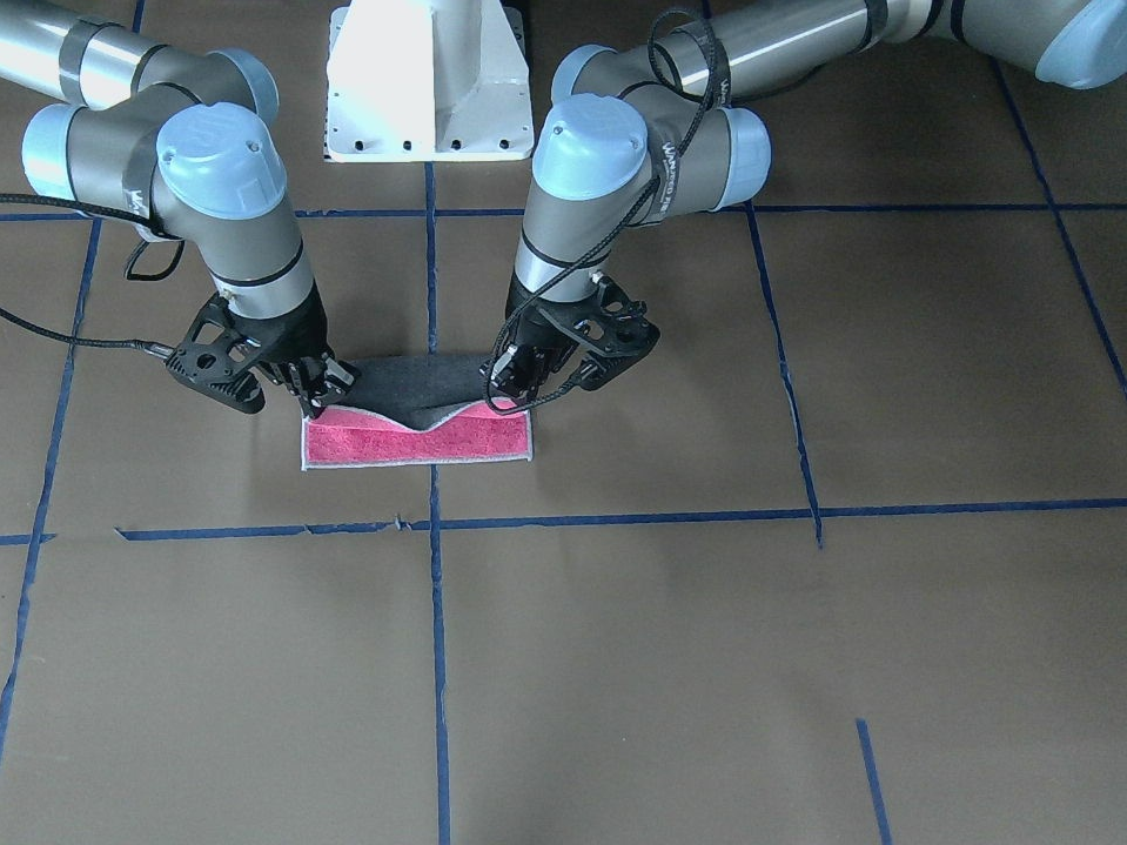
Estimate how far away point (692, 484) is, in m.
0.866
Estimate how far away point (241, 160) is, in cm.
52.9
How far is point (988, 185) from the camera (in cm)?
106.3
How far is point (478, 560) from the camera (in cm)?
81.8
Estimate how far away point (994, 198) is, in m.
1.049
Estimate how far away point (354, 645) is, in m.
0.781
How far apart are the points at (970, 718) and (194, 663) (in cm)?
74.4
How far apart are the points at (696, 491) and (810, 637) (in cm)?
18.0
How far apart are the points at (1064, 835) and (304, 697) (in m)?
0.708
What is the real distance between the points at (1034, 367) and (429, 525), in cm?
72.6
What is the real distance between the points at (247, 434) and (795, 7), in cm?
67.3
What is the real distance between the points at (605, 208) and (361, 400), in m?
0.364
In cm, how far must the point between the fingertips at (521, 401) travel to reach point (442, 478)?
11.6
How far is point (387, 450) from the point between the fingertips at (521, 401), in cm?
15.1
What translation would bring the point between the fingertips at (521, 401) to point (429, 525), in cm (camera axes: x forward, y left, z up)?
-1.4, 9.4, -12.8
